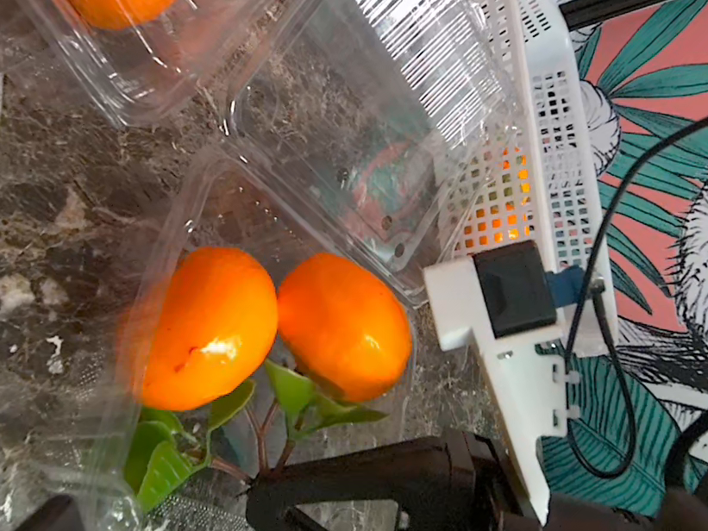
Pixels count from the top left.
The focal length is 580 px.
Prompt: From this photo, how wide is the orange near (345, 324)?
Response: roughly 0.056 m

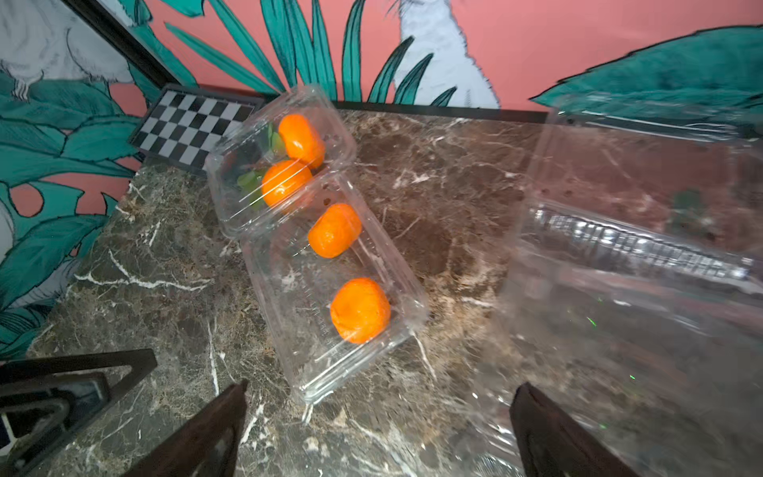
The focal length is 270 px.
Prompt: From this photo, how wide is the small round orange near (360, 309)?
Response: roughly 0.053 m

